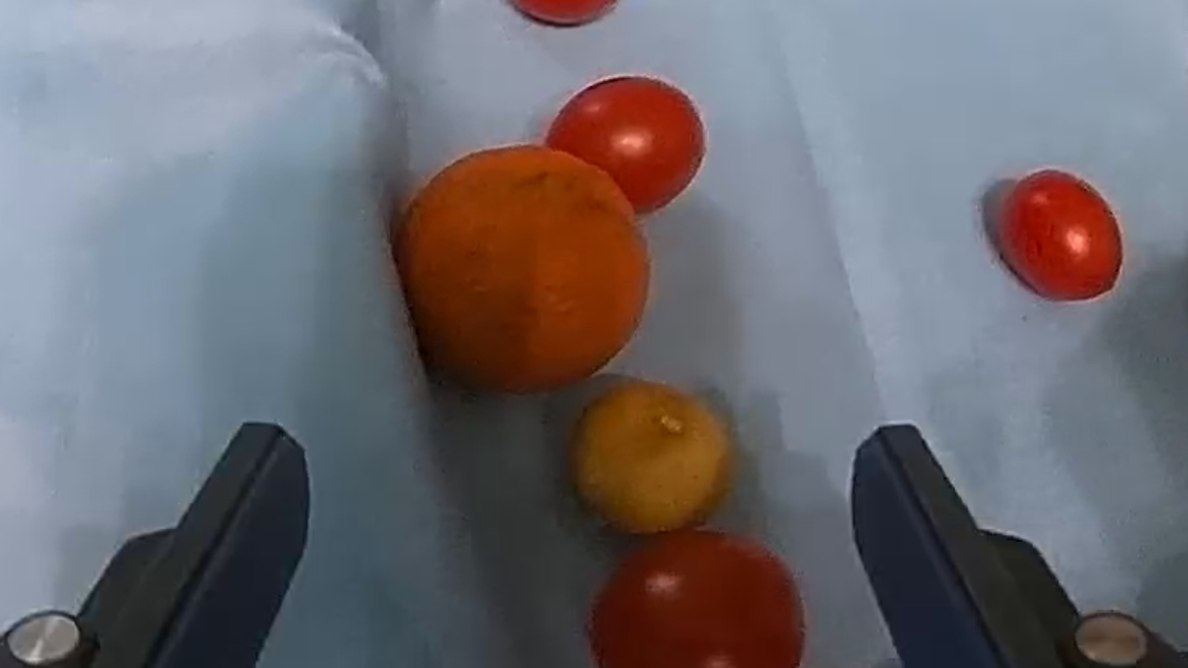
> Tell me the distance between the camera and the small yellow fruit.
146 mm
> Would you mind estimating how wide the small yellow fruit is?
26 mm
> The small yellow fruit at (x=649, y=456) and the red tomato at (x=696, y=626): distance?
27 mm
